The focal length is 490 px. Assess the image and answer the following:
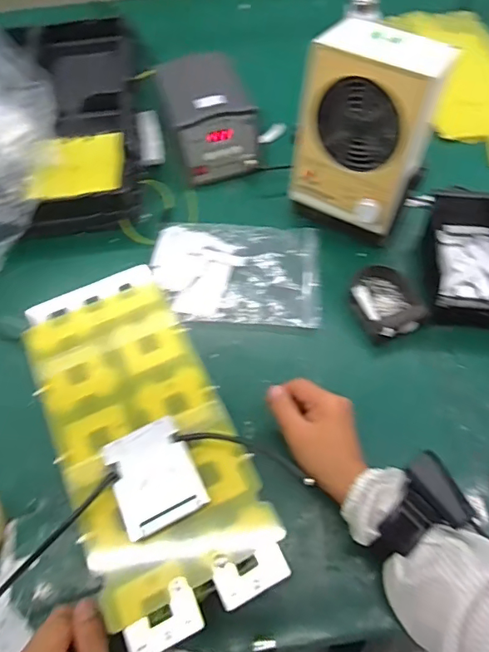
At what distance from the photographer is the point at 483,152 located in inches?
29.64

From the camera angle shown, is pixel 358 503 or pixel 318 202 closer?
pixel 358 503

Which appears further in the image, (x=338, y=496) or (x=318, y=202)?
(x=318, y=202)

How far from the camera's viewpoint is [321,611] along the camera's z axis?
479 millimetres

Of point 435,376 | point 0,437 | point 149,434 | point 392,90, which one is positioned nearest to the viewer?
point 149,434

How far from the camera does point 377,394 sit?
0.582 metres

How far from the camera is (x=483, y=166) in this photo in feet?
2.447

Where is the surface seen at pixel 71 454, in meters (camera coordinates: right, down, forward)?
(-0.144, 0.107, 0.419)

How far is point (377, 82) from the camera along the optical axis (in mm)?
519

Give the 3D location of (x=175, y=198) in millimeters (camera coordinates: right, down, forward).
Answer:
(-105, -197, 749)

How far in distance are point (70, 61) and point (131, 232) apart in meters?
0.404

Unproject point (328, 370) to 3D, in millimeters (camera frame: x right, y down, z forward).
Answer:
(103, 54, 597)

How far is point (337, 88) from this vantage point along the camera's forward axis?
1.803 feet

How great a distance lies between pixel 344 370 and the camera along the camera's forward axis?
598 mm

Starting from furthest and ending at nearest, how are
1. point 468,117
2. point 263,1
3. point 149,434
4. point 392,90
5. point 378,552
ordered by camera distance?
point 263,1
point 468,117
point 392,90
point 378,552
point 149,434

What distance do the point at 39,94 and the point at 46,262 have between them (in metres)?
0.224

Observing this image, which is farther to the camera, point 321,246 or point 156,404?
point 321,246

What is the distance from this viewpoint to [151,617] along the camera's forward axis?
359 millimetres

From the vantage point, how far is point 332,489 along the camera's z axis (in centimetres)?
48.2

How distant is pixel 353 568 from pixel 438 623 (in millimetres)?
91

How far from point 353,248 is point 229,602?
1.551 ft

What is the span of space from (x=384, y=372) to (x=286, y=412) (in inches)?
6.18

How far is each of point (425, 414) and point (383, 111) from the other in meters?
0.351
